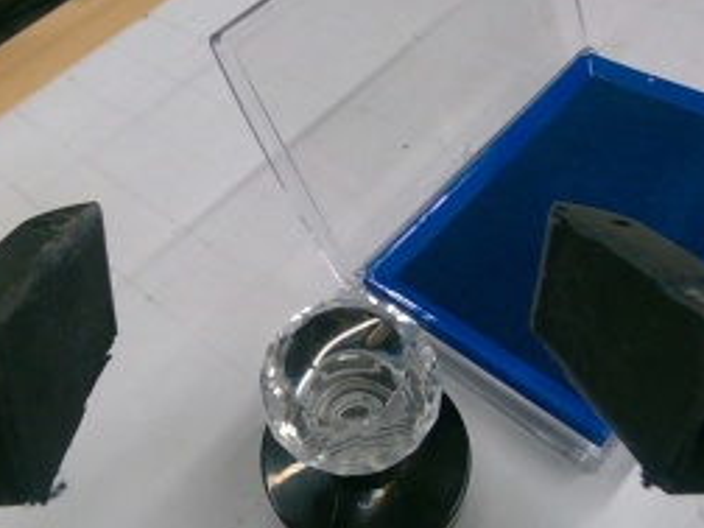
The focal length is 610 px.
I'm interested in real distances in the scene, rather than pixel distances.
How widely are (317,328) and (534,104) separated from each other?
5.95 inches

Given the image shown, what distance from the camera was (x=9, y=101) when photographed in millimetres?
327

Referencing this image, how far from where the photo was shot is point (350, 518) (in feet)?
0.47

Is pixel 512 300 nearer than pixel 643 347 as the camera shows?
No

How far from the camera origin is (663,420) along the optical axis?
3.33 inches

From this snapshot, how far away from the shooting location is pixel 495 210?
0.20 m

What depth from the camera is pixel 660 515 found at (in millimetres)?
160

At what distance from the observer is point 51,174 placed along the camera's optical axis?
262mm

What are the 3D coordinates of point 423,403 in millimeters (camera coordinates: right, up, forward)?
(13, -26, 114)

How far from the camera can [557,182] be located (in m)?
0.21

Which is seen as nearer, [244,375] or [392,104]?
[244,375]

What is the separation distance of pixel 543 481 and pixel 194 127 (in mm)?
201

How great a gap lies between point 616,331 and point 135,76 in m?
0.27

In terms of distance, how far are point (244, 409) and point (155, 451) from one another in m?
0.03

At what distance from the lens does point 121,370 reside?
0.654ft

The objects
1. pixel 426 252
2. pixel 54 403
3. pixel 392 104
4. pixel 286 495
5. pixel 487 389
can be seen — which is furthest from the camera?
pixel 392 104

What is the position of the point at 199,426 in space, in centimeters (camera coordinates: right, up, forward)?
(-4.8, -5.1, 18.5)

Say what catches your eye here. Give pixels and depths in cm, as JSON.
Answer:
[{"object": "blue ink pad case", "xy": [515, 196], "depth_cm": 20.7}, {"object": "crystal-topped stamp", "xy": [364, 437], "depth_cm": 11.3}]
